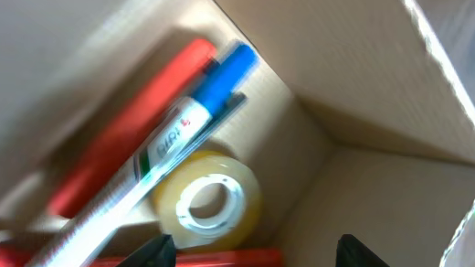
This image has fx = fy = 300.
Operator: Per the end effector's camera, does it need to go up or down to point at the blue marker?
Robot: down
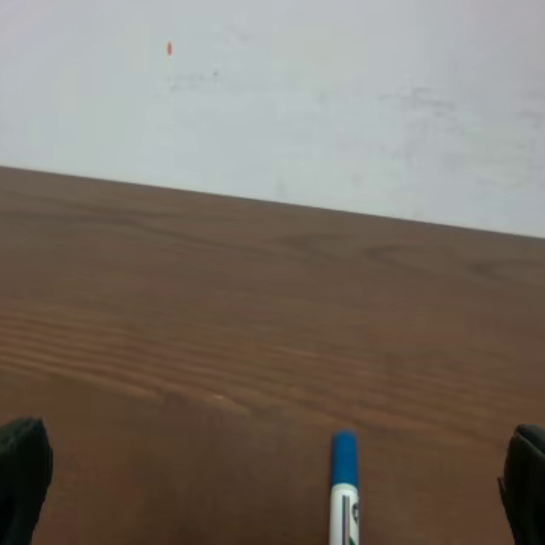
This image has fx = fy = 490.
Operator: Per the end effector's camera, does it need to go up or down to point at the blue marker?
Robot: down
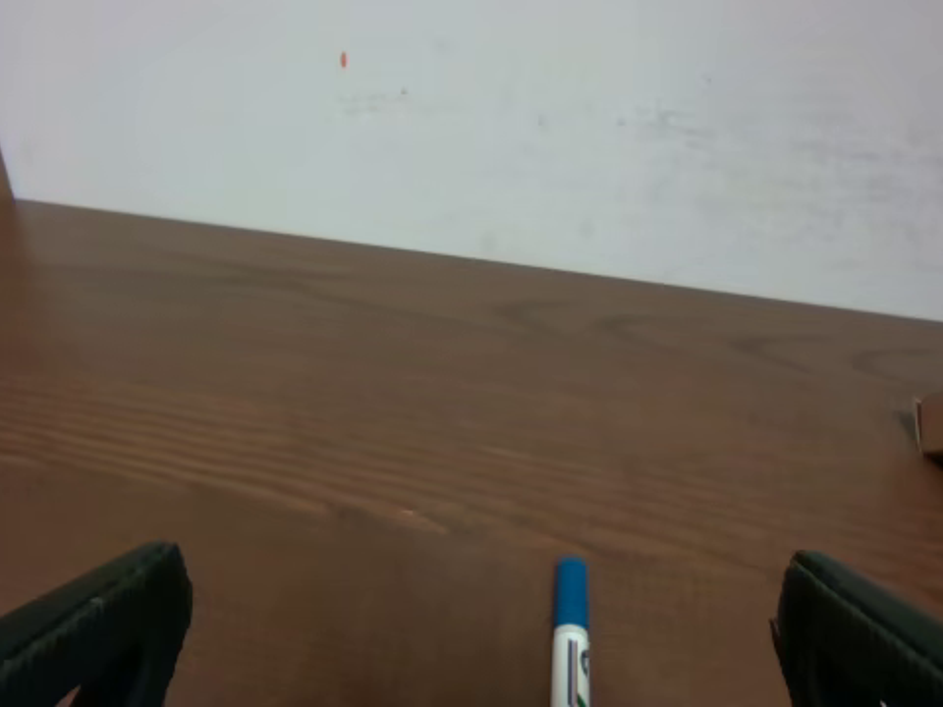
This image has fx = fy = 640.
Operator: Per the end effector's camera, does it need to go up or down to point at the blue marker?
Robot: down
